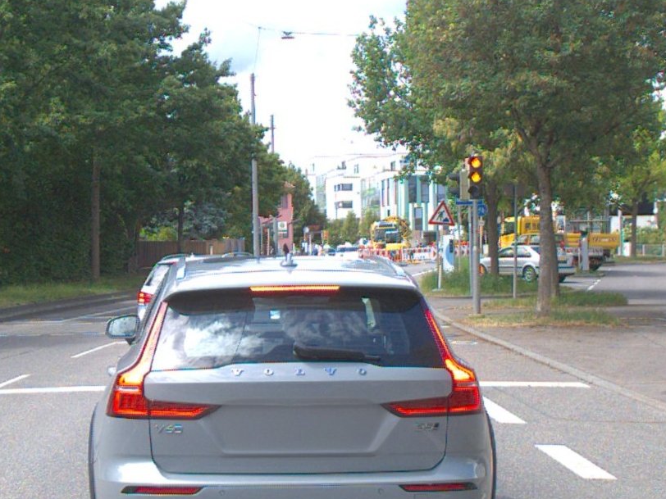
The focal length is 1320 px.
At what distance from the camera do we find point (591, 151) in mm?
26788

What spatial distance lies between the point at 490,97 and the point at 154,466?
1888cm

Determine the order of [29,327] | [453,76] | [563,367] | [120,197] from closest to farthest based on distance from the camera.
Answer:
[563,367]
[453,76]
[29,327]
[120,197]

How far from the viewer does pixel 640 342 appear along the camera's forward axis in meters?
20.9

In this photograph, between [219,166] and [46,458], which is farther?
[219,166]

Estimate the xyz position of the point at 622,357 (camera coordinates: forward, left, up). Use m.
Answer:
(18.22, -3.85, -1.39)

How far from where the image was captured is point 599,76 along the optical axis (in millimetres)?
23102

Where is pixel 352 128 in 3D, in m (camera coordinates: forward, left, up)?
(42.36, -0.60, 3.67)

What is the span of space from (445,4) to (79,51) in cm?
1254

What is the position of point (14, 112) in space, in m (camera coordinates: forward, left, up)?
(32.95, 8.05, 3.30)

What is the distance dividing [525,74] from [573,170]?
3.81 metres

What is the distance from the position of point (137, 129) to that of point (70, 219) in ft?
17.5

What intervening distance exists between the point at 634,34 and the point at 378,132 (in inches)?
734

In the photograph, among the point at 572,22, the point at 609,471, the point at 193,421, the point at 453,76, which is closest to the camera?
the point at 193,421

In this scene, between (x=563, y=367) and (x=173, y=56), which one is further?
(x=173, y=56)

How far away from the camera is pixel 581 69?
24.4 meters

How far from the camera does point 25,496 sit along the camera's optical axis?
329 inches

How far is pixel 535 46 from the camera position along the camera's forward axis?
23.1m

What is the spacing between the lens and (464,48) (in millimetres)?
24557

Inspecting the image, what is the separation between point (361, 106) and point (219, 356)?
34.9 metres

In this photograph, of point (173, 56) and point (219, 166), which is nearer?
point (173, 56)

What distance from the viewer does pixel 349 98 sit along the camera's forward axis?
43666 millimetres

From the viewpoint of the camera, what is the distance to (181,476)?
533 cm
